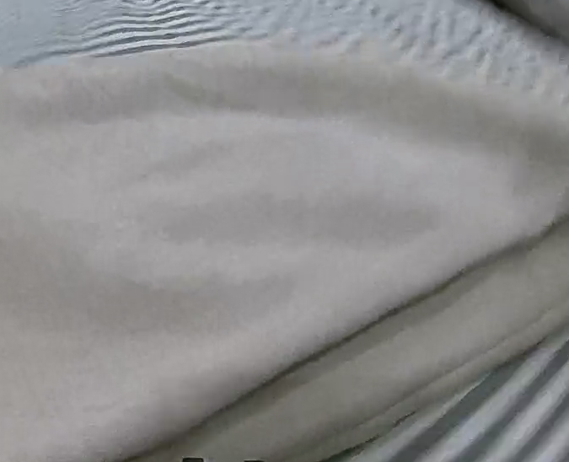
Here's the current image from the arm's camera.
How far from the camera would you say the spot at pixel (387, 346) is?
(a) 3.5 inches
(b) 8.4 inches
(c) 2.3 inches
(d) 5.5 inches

(b) 8.4 inches

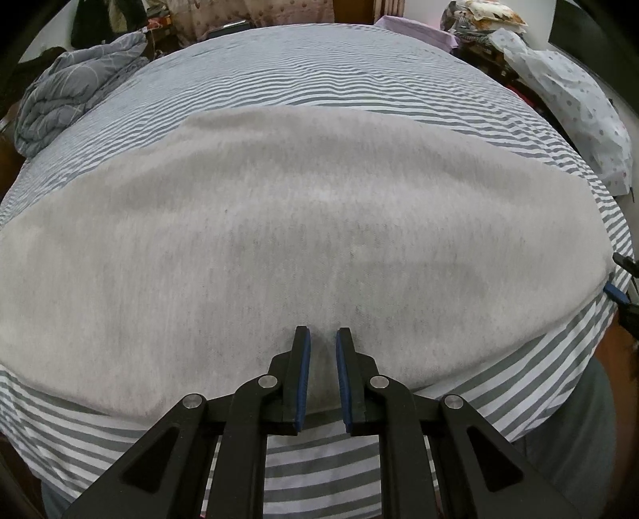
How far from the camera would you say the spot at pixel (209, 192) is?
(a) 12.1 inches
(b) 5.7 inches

(b) 5.7 inches

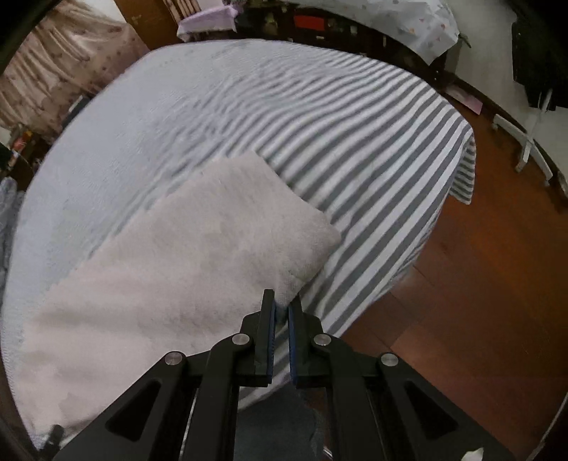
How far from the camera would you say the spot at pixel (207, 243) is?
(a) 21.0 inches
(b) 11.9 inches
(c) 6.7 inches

(c) 6.7 inches

